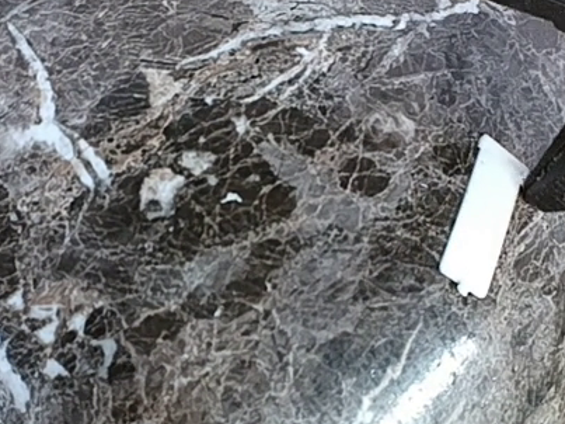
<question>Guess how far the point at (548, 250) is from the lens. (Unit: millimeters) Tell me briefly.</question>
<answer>The point at (548, 250) sits about 187 millimeters away.</answer>
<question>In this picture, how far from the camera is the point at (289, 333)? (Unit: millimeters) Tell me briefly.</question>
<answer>I'd estimate 147 millimeters.</answer>
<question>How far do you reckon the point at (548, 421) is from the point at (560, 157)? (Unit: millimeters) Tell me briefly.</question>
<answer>My estimate is 108 millimeters.</answer>
